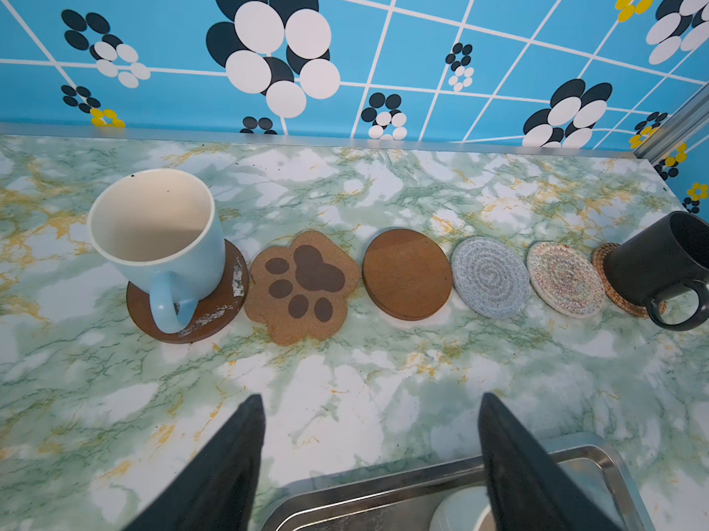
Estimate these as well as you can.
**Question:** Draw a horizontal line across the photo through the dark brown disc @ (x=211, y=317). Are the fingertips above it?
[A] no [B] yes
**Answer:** A

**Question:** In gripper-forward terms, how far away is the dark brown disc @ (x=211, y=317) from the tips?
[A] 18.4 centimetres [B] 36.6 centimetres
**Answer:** A

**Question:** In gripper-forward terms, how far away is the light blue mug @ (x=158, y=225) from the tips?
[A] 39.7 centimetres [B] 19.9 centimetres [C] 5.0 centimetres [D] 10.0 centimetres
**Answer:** B

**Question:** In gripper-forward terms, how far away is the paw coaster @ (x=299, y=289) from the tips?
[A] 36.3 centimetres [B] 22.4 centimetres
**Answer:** B

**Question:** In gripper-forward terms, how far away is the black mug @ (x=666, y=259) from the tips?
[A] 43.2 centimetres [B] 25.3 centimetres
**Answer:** B

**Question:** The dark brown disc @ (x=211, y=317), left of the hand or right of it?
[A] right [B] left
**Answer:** B

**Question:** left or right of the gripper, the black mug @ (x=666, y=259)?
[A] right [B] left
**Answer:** A

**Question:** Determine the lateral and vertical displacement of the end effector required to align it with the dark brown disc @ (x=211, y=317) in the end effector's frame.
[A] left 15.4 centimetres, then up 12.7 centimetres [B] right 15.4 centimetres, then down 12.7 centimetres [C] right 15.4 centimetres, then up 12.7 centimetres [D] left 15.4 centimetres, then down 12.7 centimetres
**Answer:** D

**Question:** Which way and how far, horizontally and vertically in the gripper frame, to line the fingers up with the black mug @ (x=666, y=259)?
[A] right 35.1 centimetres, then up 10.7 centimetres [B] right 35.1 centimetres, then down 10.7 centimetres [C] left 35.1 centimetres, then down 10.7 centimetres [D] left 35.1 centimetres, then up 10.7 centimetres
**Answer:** B

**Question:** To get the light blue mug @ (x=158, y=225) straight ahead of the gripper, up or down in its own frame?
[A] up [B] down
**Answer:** B

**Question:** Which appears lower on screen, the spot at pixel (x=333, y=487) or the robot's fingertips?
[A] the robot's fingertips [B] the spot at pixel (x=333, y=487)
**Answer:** B

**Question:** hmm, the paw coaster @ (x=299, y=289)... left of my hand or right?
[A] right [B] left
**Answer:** B

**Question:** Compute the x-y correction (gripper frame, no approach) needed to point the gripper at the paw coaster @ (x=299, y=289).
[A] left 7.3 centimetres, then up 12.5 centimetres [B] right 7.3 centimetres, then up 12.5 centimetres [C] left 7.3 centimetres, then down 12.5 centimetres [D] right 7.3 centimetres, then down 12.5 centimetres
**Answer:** C

